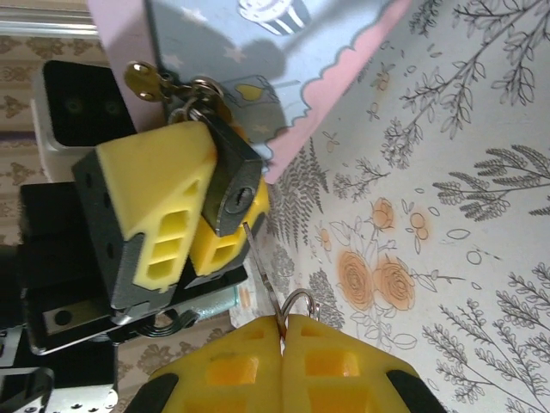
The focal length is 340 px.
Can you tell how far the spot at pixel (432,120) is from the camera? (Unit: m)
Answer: The depth is 0.144m.
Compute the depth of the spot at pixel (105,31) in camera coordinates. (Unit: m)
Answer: Roughly 0.102m from the viewpoint.
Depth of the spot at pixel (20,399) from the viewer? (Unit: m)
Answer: 0.212m or so.
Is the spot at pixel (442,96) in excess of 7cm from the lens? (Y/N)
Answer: Y
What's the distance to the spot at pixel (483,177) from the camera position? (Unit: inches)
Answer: Around 5.0in.
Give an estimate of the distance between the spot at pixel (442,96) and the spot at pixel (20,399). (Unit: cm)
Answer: Roughly 29.6cm in a straight line.
